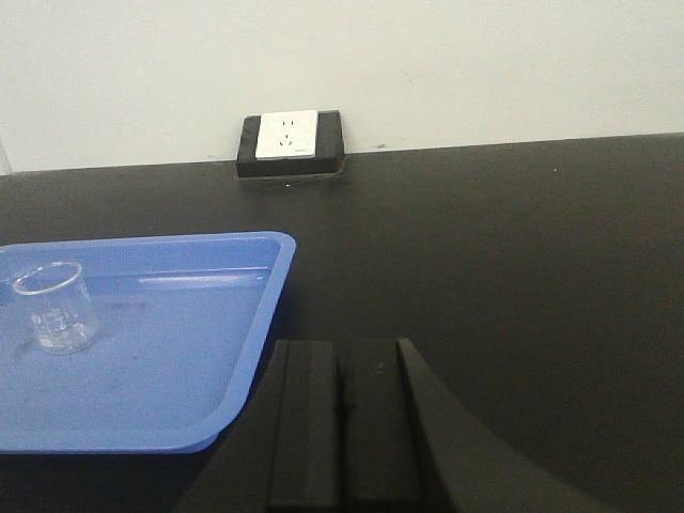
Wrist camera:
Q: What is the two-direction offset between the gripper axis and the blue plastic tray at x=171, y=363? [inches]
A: left by 4.8 inches / down by 6.1 inches
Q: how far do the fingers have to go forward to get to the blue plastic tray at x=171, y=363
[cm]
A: roughly 23.2 centimeters
